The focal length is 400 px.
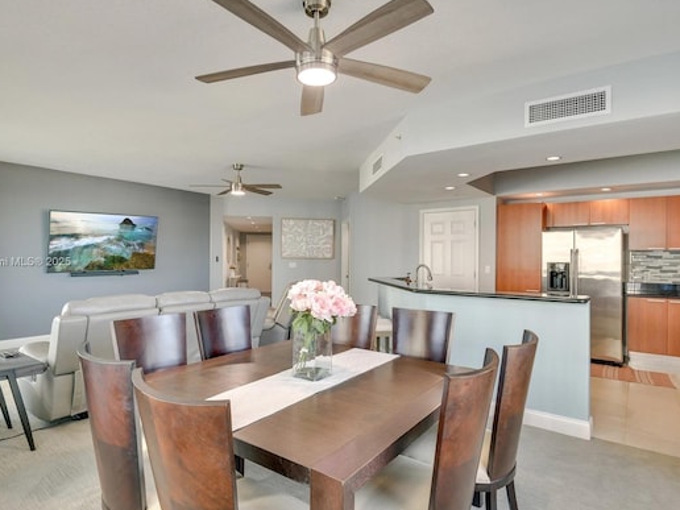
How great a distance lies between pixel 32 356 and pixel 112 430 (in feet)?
7.49

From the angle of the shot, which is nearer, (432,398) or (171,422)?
(171,422)

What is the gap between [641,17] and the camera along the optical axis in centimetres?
203

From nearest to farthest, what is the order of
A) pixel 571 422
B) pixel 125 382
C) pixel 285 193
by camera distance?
pixel 125 382 → pixel 571 422 → pixel 285 193

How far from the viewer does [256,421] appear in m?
1.34

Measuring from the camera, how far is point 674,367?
4.57 m

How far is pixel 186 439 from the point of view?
929 millimetres

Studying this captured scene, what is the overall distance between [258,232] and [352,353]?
1073 centimetres

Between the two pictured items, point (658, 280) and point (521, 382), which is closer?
point (521, 382)

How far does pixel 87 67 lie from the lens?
8.25 ft

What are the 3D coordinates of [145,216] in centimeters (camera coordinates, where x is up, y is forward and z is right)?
(64, 654, -327)

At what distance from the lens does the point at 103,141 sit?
4.17 m

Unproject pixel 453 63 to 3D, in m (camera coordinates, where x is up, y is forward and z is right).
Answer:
(1.17, 2.50, 0.69)

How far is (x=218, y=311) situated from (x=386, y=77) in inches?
64.8

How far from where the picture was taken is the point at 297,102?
3.09 m

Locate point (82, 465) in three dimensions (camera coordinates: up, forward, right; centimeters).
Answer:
(-126, 228, -154)

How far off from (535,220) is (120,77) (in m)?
4.88

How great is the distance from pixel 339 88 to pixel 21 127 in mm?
3120

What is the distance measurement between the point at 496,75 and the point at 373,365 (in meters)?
2.01

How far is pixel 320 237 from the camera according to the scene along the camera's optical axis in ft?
27.3

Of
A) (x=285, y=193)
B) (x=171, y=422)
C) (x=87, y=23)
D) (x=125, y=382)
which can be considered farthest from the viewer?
(x=285, y=193)

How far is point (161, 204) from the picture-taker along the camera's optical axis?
6860mm

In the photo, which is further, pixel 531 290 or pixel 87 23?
pixel 531 290
